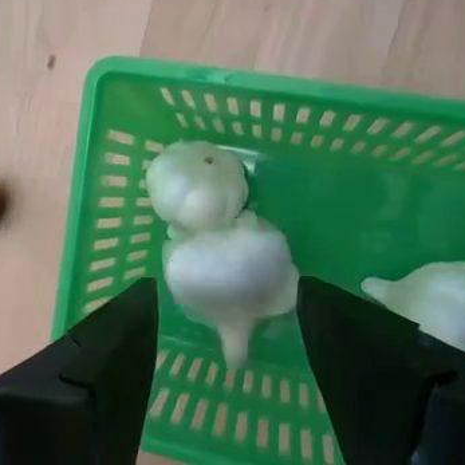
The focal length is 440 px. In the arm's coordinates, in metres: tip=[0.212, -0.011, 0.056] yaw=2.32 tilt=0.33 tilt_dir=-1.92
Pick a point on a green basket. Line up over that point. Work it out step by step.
Green basket: at (405, 181)
Going straight down, the gripper lands at: (234, 280)
Gap right in the image: about 0.062 m
Gap up in the image: about 0.034 m
Image right, in the arm's axes = (cos(yaw), sin(yaw)) = (cos(2.32), sin(2.32)) = (-0.681, 0.732)
Image up, in the arm's axes = (-sin(yaw), cos(yaw)) = (-0.732, -0.681)
Move = gap right * image right + gap up * image up = 0.062 * (-0.681, 0.732) + 0.034 * (-0.732, -0.681) = (-0.067, 0.022) m
New position = tip + move = (0.212, -0.011) + (-0.067, 0.022) = (0.145, 0.011) m
Length of the move = sqrt((-0.067)^2 + 0.022^2) = 0.071 m
Already lined up (within 0.02 m)? 0.071 >= 0.02, so no
